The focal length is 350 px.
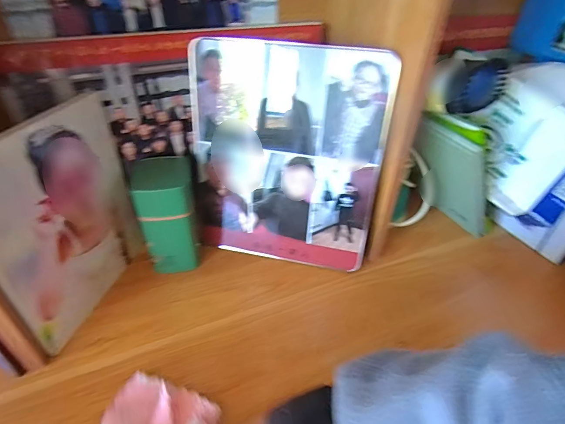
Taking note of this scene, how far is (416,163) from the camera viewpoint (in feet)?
1.793

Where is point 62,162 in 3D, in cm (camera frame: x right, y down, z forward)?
(-23.3, -5.3, 36.7)

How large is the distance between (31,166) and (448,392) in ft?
1.310

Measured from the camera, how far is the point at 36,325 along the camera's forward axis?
14.38 inches

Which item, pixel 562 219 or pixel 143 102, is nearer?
pixel 143 102

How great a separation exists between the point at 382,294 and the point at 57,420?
0.405m

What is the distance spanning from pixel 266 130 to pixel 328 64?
0.110 meters

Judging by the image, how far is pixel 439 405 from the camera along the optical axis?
0.714ft

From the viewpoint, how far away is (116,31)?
400 millimetres

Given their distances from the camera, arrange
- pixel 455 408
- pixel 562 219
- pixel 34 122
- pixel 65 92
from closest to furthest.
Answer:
1. pixel 455 408
2. pixel 34 122
3. pixel 65 92
4. pixel 562 219

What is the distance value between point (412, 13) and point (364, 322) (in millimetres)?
358

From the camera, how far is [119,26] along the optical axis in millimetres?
399

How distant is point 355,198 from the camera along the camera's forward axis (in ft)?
1.482

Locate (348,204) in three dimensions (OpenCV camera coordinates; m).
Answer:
(0.087, -0.009, 0.459)

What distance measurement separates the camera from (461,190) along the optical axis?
1.698 feet

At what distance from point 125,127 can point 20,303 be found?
0.230 metres

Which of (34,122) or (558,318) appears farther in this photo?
(558,318)

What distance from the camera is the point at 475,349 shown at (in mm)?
236

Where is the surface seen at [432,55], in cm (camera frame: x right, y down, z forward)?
(15.0, -15.7, 35.0)

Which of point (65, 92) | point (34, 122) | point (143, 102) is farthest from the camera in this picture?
point (143, 102)

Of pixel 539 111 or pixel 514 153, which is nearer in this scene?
pixel 539 111

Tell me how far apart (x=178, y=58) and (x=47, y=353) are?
14.70 inches

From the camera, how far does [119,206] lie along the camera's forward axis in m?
0.467
